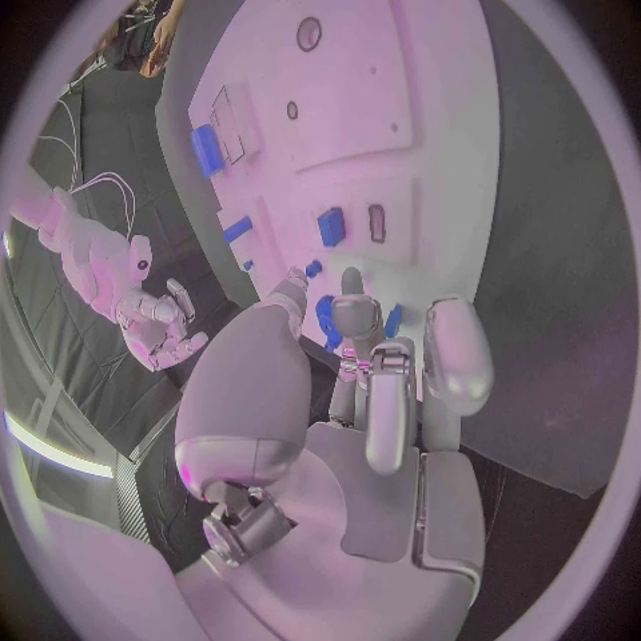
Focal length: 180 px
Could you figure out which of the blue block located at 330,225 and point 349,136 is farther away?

the blue block located at 330,225

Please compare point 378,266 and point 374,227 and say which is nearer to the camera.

point 374,227

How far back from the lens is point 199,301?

about 105.3 centimetres

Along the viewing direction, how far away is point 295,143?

about 12.3 centimetres

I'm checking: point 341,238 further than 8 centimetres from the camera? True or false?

true

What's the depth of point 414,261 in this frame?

about 12.6 centimetres

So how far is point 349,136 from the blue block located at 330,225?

about 5.3 centimetres

